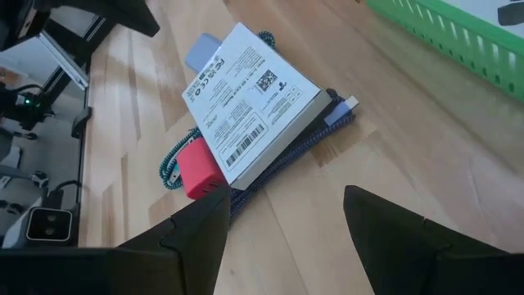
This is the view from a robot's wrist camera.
**Question:** How would you describe where the box located at 254,101 is, relative to the fingers, on all three gripper axes in mm? Reply in plain English.
**Answer:** 17 mm left, 23 mm up and 87 mm forward in the hand's frame.

